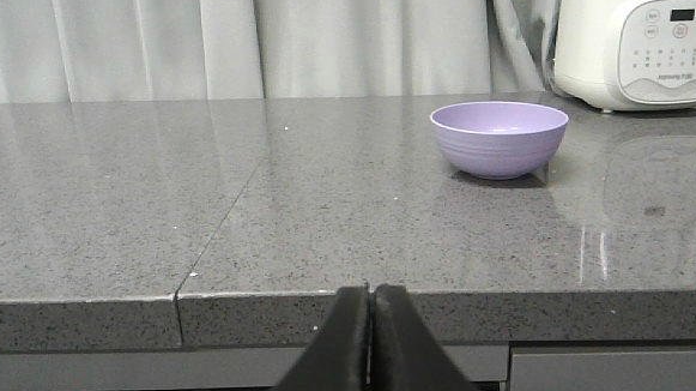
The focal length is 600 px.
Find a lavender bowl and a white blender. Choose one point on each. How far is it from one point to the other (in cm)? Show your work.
Lavender bowl: at (497, 140), depth ≈ 54.0 cm
White blender: at (646, 25), depth ≈ 75.9 cm
Gap across the image ≈ 27.9 cm
Depth gap = 75.9 - 54.0 = 21.9 cm
Total distance = √(gap across the image² + depth gap²) = √(27.9² + 21.9²) = 35.5 cm
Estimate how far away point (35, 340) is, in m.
0.415
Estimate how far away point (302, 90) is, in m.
1.018
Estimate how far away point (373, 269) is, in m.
0.429
